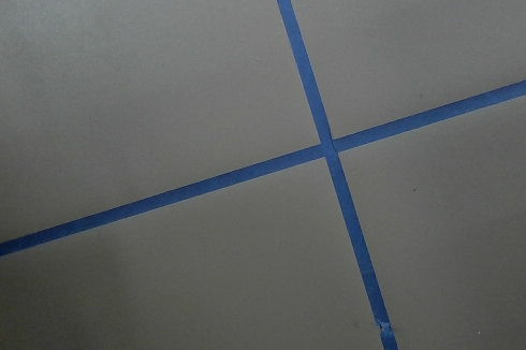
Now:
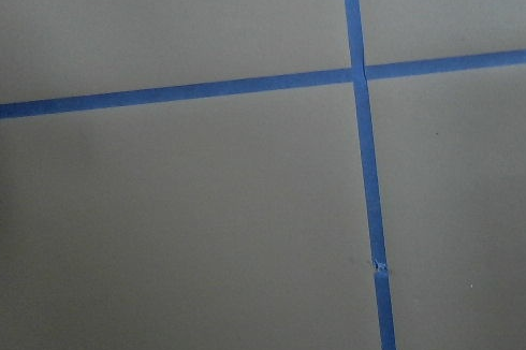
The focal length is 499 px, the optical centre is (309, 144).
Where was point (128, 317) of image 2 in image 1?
out of view
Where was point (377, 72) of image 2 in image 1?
[345, 143]
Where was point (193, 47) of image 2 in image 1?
[179, 154]
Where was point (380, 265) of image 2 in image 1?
[384, 325]
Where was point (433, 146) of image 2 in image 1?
[413, 203]
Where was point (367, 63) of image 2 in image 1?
[334, 137]
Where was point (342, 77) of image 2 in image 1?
[314, 154]
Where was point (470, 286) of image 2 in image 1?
[478, 333]
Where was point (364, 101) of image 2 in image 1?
[339, 172]
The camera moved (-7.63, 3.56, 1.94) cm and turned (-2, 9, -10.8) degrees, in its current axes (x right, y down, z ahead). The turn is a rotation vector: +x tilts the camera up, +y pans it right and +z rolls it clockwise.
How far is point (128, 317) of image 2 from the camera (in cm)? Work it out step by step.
Match in image 1: out of view, so can't triangulate
Depth ~ 34.1 cm
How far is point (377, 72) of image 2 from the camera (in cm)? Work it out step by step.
Match in image 1: (345, 143)
Lens distortion: small
With the camera's turn undone = (345, 143) rotated by (2, -9, 10.8) degrees = (268, 125)
Disparity in x = 268 - 377 = -109 px
Pixels from centre = 268 - 309 = -41 px
Depth = (focal length * move right - pixels from centre * move ahead) / disparity = (499 * (-7.63) - (-41) * 1.94) / (-109) = (-3807.37 - (-79.54)) / (-109) = -3727.83 / (-109) = 34.2 cm
